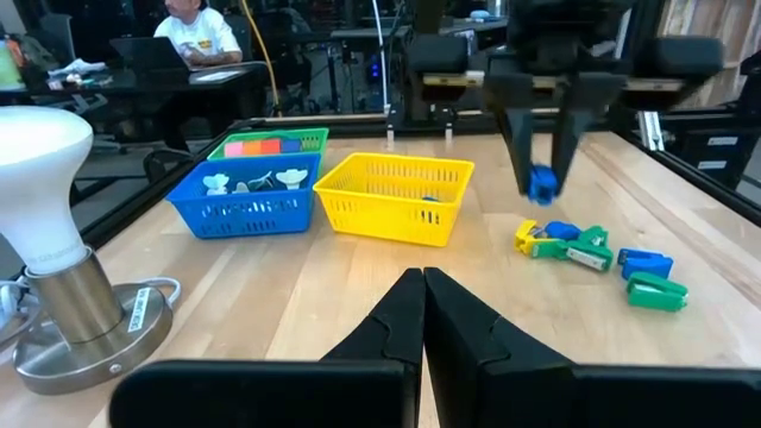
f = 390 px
1. Is a gripper opening of 300 millimeters wide enough to fit around the blue basket @ 265,212?
yes
2. Which is it for the green basket @ 313,137 to reach the yellow basket @ 373,202: farther from the camera, or closer to it?
closer
3. Picture the camera frozen in place: which way must the blue basket @ 265,212 move to reach the horizontal centre of the image?
right
4. Which direction in the image, down or up, should the yellow basket @ 373,202 be moved toward the green basket @ 313,137?
up
5. If the green basket @ 313,137 were slid to the blue basket @ 265,212, which way would it move in the image, down or up?
down
